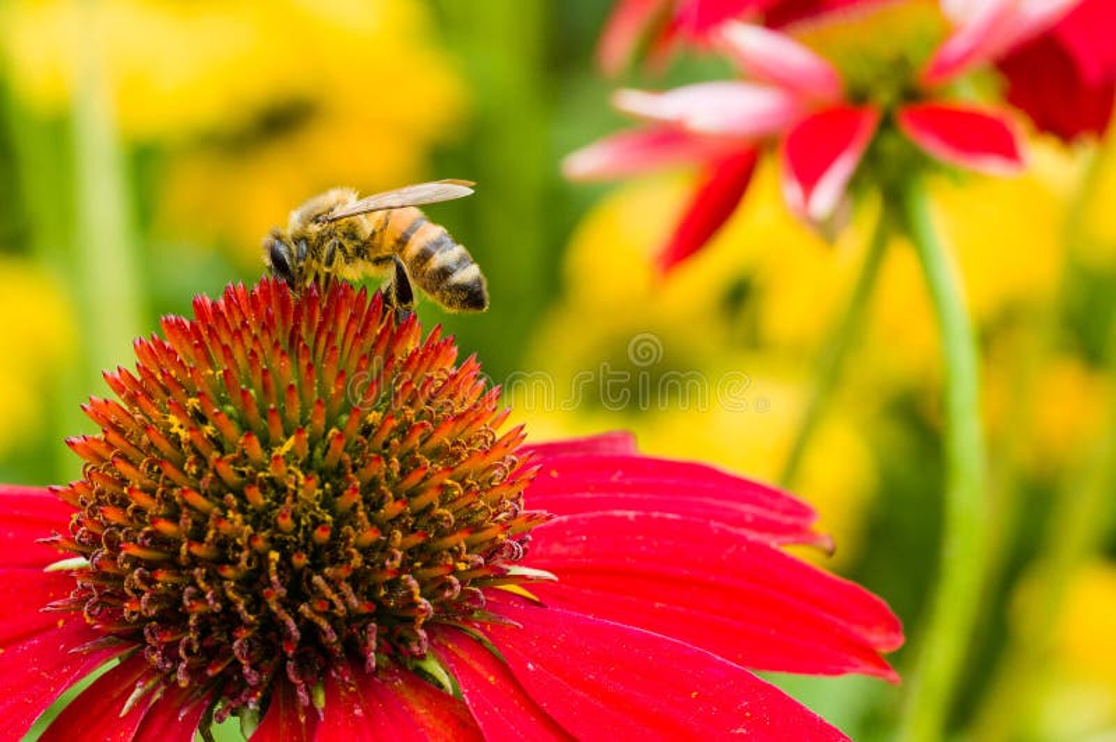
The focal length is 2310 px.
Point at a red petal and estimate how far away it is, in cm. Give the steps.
Pixel: (714, 593)
Edges: (533, 543), (899, 643)
Apparent size = sqrt((899 - 533)**2 + (643 - 543)**2) = 379 px
Actual size ~ 2.2 cm
Depth = focal length * actual size / apparent size = 2310 * 2.2 / 379 = 13.4 cm
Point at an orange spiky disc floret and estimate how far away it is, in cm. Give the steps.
Pixel: (293, 494)
Edges: (59, 544), (519, 431)
Apparent size = sqrt((519 - 59)**2 + (544 - 431)**2) = 474 px
Actual size ~ 2.8 cm
Depth = focal length * actual size / apparent size = 2310 * 2.8 / 474 = 13.6 cm
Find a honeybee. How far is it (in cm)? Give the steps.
Pixel: (378, 244)
Edges: (272, 230), (479, 267)
Apparent size = sqrt((479 - 272)**2 + (267 - 230)**2) = 210 px
Actual size ~ 1.4 cm
Depth = focal length * actual size / apparent size = 2310 * 1.4 / 210 = 15.4 cm
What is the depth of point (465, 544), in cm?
13.8
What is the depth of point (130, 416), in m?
0.140
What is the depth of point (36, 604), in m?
0.138
